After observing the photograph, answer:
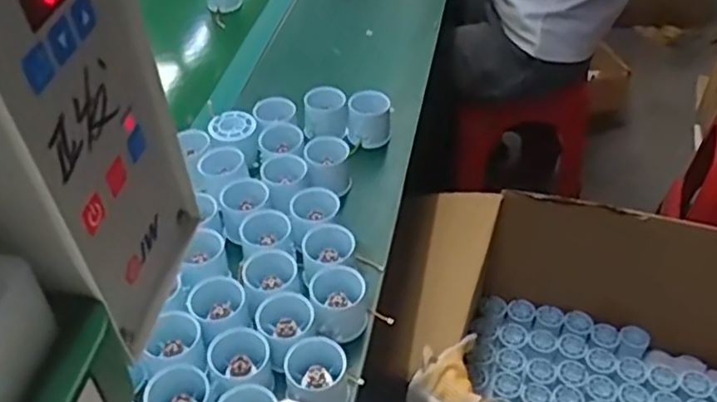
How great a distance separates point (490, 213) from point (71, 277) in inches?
41.86

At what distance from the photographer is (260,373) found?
0.582 meters

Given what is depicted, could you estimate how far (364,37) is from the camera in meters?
1.081

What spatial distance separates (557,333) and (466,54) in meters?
0.619

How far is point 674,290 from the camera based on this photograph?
1277 mm

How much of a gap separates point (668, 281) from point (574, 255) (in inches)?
7.03

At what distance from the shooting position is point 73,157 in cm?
21.3

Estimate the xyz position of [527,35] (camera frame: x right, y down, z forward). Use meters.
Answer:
(0.365, -0.358, 1.434)

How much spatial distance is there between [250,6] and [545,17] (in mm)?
630

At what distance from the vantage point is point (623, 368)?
1312mm

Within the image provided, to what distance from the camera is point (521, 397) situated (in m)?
1.262

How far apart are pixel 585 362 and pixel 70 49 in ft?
4.247

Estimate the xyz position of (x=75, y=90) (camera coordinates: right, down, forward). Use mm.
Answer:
(-90, -35, 211)

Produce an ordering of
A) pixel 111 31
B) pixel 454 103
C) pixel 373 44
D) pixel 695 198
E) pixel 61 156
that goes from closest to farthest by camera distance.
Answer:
pixel 61 156 < pixel 111 31 < pixel 373 44 < pixel 454 103 < pixel 695 198

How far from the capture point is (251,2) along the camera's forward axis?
1175mm

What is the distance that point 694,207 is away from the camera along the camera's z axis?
1770 millimetres

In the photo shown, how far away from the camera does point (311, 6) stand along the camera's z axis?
1.141m

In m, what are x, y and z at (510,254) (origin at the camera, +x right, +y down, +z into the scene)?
(0.308, 0.109, 1.348)

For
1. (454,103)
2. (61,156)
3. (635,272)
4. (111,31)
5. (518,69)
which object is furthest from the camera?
(454,103)

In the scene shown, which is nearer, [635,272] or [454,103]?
[635,272]

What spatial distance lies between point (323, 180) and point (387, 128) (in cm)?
14.4

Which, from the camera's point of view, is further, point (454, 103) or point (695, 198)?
point (695, 198)

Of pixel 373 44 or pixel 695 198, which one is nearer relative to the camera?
pixel 373 44
